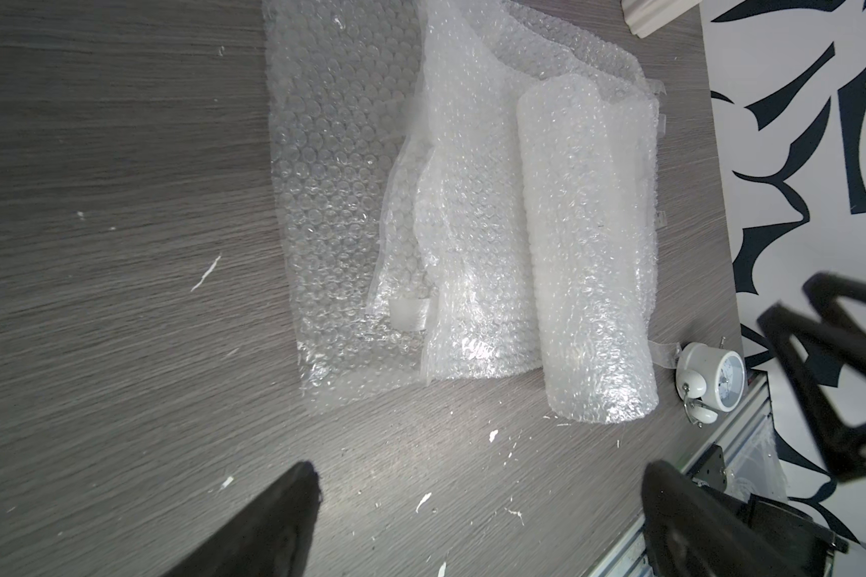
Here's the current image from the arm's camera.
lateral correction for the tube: right
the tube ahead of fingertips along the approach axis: 7.5 inches
